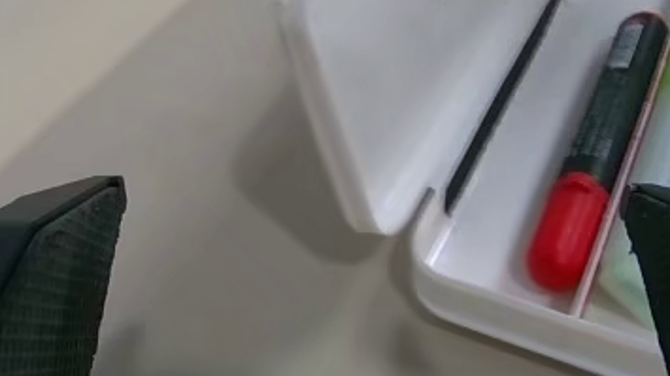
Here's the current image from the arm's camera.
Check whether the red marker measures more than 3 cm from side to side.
No
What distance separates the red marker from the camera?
19.5 cm
